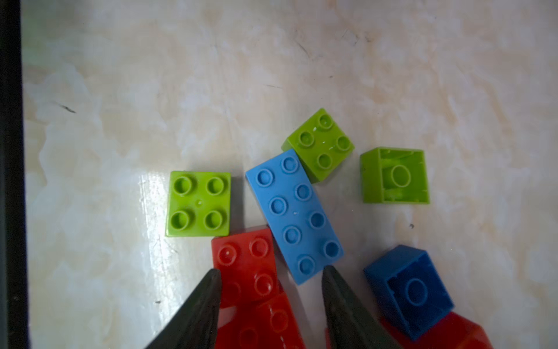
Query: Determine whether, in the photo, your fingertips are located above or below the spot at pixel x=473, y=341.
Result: Above.
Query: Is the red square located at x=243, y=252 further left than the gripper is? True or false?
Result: True.
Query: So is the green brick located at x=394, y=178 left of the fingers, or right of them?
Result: Right.
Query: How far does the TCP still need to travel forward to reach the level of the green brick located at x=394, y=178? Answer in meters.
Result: 0.046 meters.
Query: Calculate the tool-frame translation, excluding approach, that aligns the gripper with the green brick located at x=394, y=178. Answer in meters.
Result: Right: 0.077 meters; up: 0.027 meters.
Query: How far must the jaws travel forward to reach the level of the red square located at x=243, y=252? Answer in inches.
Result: 0.4 inches.
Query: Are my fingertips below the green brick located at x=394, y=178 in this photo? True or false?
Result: True.
